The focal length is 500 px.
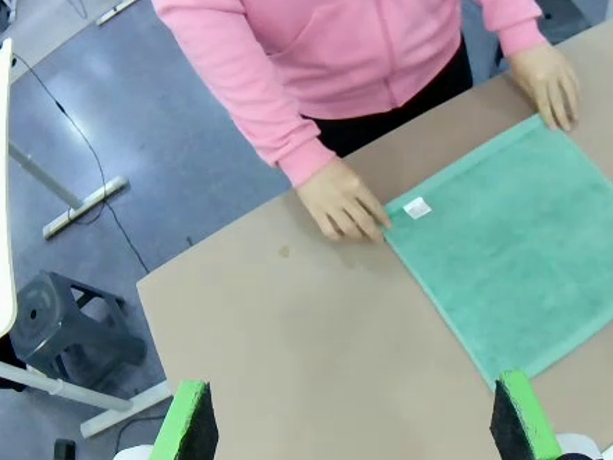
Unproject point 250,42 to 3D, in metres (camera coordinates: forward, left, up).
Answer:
(0.665, 0.080, 0.259)

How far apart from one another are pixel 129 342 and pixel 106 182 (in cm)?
86.7

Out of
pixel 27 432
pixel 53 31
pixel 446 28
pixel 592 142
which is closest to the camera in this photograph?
pixel 592 142

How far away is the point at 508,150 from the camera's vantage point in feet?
2.52

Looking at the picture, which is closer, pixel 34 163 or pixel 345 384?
pixel 345 384

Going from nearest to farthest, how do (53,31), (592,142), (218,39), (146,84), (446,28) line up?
(218,39) < (592,142) < (446,28) < (146,84) < (53,31)

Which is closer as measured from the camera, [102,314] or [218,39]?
[218,39]

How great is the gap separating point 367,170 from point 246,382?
0.39 metres

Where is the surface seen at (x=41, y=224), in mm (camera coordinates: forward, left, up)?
(2300, 1336, 39)

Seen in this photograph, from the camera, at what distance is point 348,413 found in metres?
0.66

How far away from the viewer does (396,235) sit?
0.76 metres

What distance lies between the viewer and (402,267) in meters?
0.73

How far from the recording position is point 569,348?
1.987ft

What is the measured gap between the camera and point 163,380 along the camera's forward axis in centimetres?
175.4

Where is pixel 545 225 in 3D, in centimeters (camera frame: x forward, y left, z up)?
(69.3, -35.4, 0.8)

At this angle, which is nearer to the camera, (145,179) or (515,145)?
(515,145)

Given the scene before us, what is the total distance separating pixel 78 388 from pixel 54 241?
0.99 m

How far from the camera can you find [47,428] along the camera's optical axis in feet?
5.89

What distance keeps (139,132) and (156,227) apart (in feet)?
1.92

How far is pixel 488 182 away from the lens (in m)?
0.75

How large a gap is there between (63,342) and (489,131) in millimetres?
1429

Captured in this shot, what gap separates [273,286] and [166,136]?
5.623 feet

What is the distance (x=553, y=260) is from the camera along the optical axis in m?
0.67
